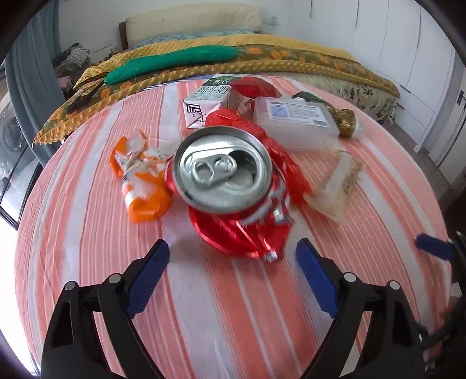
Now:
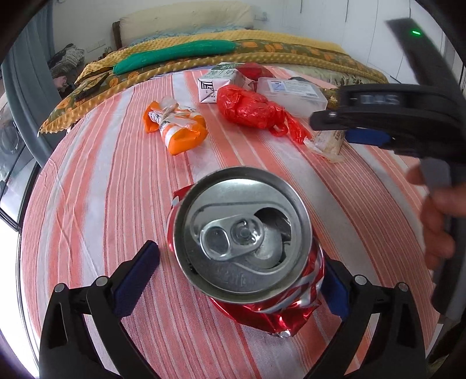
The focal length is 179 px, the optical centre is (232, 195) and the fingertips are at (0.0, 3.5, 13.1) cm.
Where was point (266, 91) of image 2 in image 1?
[263, 118]
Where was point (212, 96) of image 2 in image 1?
[201, 121]
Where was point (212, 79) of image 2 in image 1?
[200, 101]
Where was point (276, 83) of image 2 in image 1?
[277, 106]
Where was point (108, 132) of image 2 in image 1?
[89, 159]
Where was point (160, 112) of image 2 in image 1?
[125, 158]
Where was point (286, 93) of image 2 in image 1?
[287, 121]
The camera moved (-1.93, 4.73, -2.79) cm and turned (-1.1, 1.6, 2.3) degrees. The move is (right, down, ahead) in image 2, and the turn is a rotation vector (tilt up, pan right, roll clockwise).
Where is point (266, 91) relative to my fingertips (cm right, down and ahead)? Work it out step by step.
Same point in image 1: (263, 118)
Lens distortion: too large to triangulate
Depth ≈ 18.9 cm
Right of the camera ≈ 4.1 cm
Down from the camera ≈ -12.6 cm
Offset = (right, down, depth) − fingertips = (4.1, -12.6, 18.9) − (0.0, 3.5, 13.1) = (4.1, -16.1, 5.8) cm
Would the fingertips close on that exact spot? no
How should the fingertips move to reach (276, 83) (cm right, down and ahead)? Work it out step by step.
Same point in image 1: (277, 106)
Lens distortion: too large to triangulate
Depth ≈ 20.1 cm
Right of the camera ≈ 6.0 cm
Down from the camera ≈ -15.0 cm
Offset = (right, down, depth) − fingertips = (6.0, -15.0, 20.1) − (0.0, 3.5, 13.1) = (6.0, -18.5, 7.0) cm
Would the fingertips close on that exact spot? no
